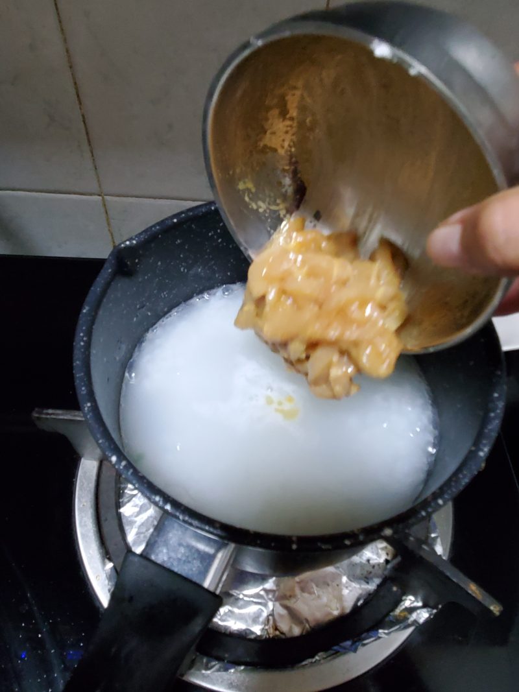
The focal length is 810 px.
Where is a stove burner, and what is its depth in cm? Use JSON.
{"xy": [329, 668], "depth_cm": 38.6}
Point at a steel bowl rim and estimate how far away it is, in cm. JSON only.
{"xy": [410, 66], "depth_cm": 26.6}
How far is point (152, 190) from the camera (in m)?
0.475
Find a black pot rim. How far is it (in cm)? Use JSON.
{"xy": [246, 534], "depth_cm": 30.6}
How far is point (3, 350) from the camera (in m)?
0.472
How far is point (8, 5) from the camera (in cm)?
38.6
